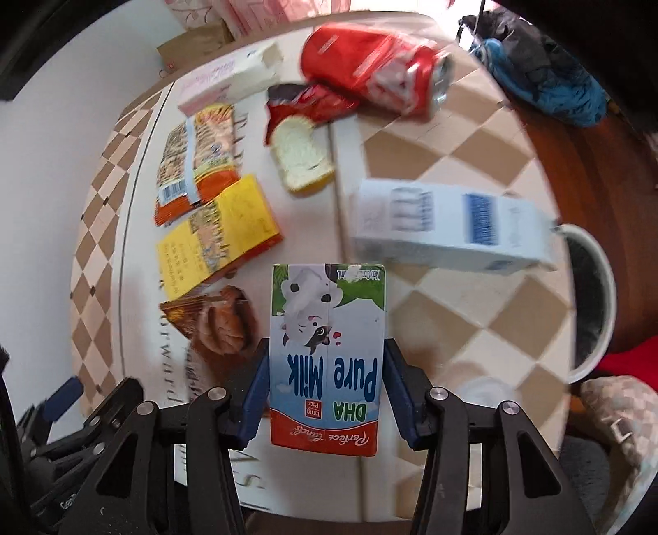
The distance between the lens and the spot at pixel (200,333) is 14 centimeters.
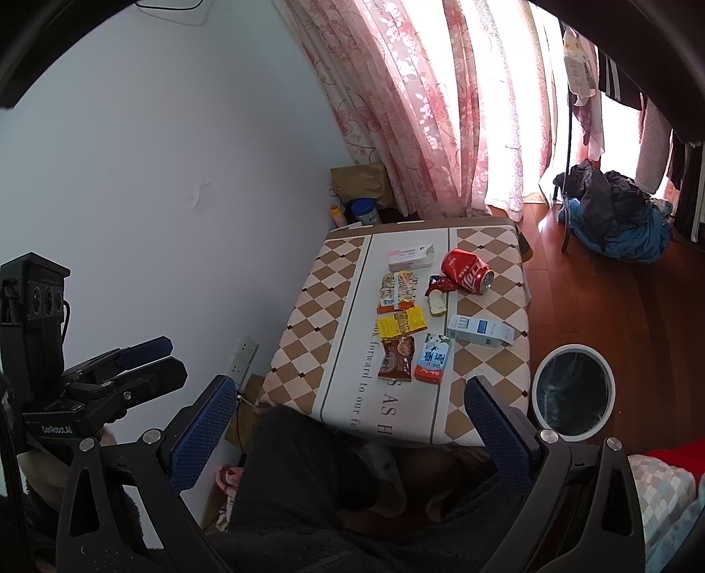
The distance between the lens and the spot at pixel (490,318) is 49 centimeters.
